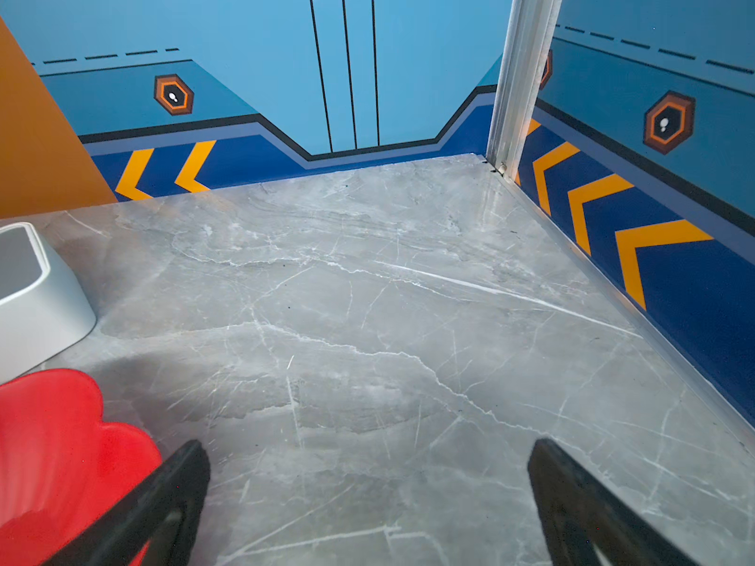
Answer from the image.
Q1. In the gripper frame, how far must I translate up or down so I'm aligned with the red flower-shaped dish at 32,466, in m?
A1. down: 0.094

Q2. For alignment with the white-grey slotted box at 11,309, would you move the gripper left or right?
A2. left

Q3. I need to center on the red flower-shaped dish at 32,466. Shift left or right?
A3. left

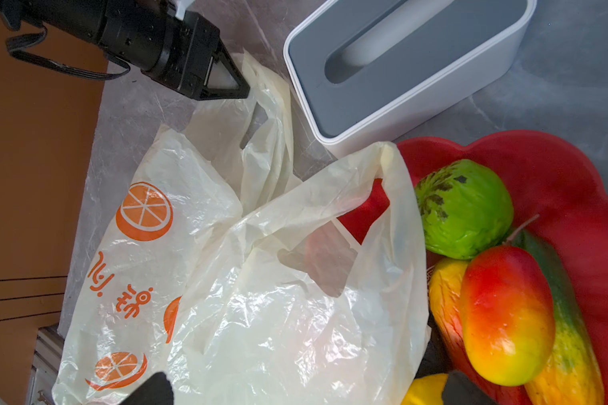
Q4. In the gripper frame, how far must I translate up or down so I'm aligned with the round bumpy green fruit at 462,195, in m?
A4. up: 0.029

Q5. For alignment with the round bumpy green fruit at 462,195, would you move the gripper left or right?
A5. right

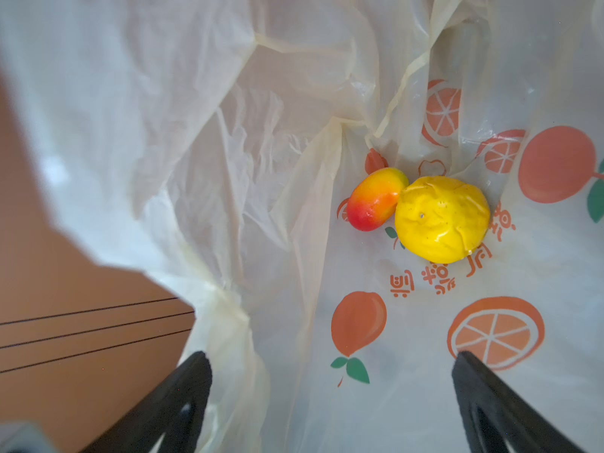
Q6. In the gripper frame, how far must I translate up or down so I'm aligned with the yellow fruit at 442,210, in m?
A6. up: 0.007

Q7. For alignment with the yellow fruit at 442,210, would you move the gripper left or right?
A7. right

